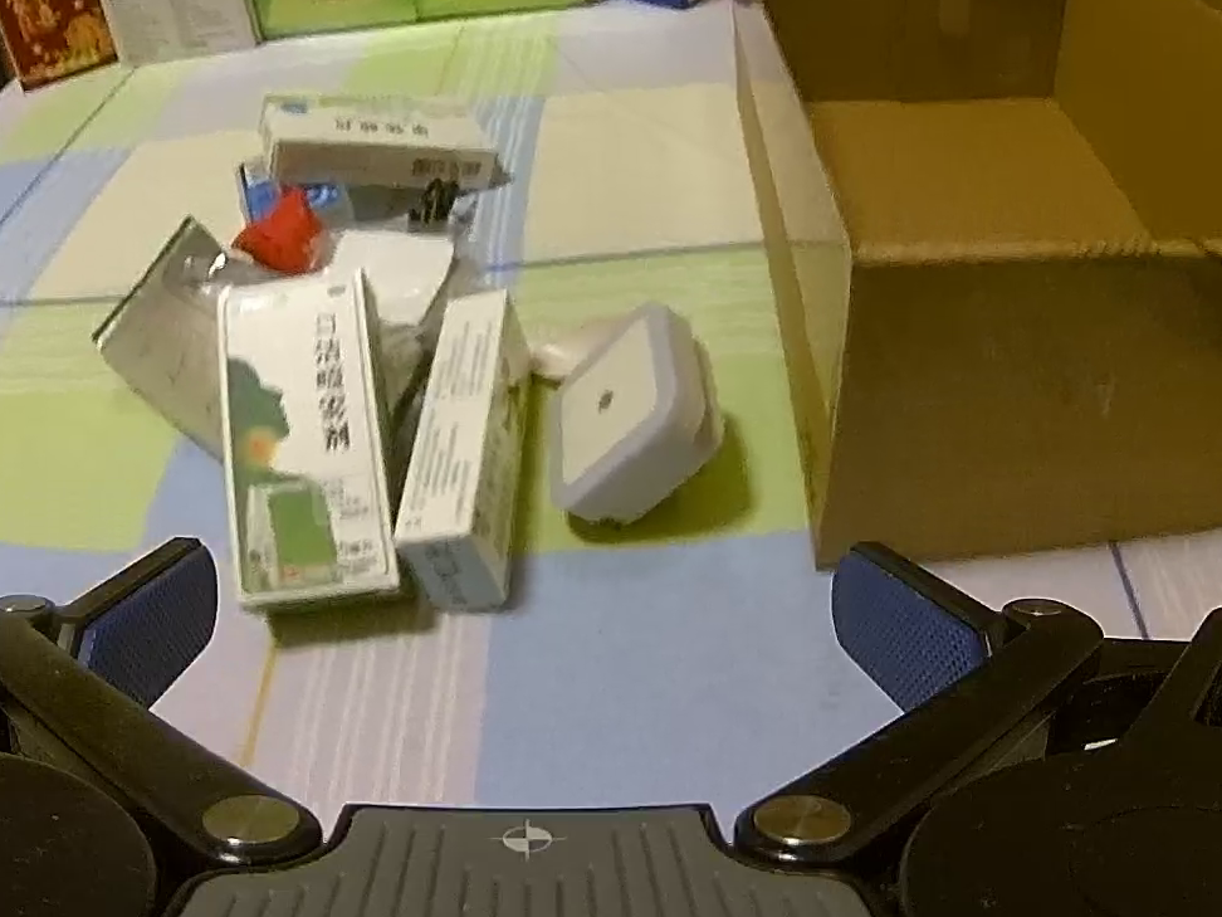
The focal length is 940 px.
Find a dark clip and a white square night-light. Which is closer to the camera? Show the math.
Dark clip: at (431, 203), depth ≈ 48.1 cm
White square night-light: at (630, 416), depth ≈ 30.8 cm
Comparison: 30.8 < 48.1
Closer to the camera: white square night-light
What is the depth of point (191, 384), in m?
0.405
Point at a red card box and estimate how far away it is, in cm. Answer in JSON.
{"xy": [45, 1], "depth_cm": 67.0}
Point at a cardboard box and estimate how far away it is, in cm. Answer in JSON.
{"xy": [1083, 385], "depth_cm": 23.9}
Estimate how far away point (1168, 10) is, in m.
0.357
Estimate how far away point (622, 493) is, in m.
0.311
